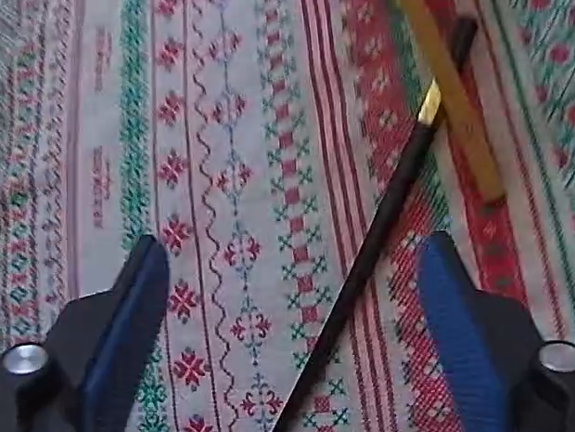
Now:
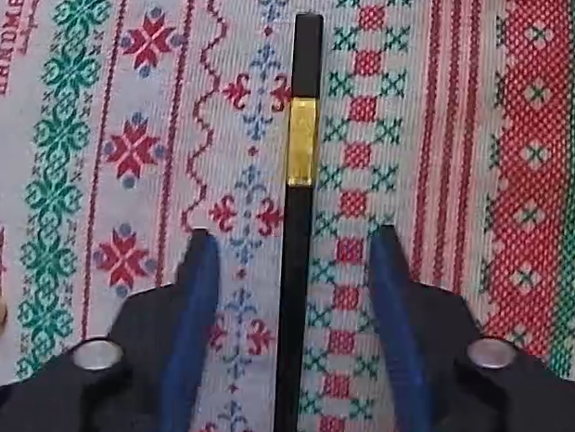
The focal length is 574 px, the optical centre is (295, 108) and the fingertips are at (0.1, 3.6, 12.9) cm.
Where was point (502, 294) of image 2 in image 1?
[398, 256]
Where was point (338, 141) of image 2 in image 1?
[280, 191]
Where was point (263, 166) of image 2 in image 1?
[243, 219]
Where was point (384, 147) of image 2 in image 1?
[305, 186]
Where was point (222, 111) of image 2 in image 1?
[216, 196]
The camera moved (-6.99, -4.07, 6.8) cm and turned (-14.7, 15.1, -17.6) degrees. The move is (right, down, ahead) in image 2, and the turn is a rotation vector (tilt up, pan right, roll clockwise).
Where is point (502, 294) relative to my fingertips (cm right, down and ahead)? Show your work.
Same point in image 1: (398, 256)
Lens distortion: large, but it has little effect on this depth
Without the rotation = (398, 256) rotated by (14.7, -15.1, 17.6) degrees = (221, 107)
Shift in x = 221 - 502 = -281 px
Pixels from centre = 221 - 295 = -74 px
Depth = (focal length × move right - pixels from centre × move ahead) / shift = (574 × (-6.99) - (-74) × 6.8) / (-281) = (-4012.26 - (-503.2)) / (-281) = -3509.06 / (-281) = 12.5 cm
Right of the camera ≈ 4.9 cm
Down from the camera ≈ 4.4 cm
Offset = (right, down, depth) - fingertips = (4.9, 4.4, 12.5) - (0.1, 3.6, 12.9) = (4.8, 0.8, -0.4) cm
Between the fingers? maybe
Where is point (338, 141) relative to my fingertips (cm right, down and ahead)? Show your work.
Same point in image 1: (280, 191)
Lens distortion: small
Without the rotation = (280, 191) rotated by (14.7, -15.1, 17.6) degrees = (123, 12)
Shift in x = 123 - 338 = -215 px
Pixels from centre = 123 - 295 = -172 px
Depth = (focal length × move right - pixels from centre × move ahead) / shift = (574 × (-6.99) - (-172) × 6.8) / (-215) = (-4012.26 - (-1169.6)) / (-215) = -2842.66 / (-215) = 13.2 cm
Right of the camera = (x - centre x) × depth / focal length = (338 - 295) × 13.2 / 574 = 1.0 cm
Down from the camera = (y - centre y) × depth / focal length = (141 - 108) × 13.2 / 574 = 0.8 cm
Offset = (right, down, depth) - fingertips = (1.0, 0.8, 13.2) - (0.1, 3.6, 12.9) = (0.9, -2.8, 0.3) cm
Between the fingers? no
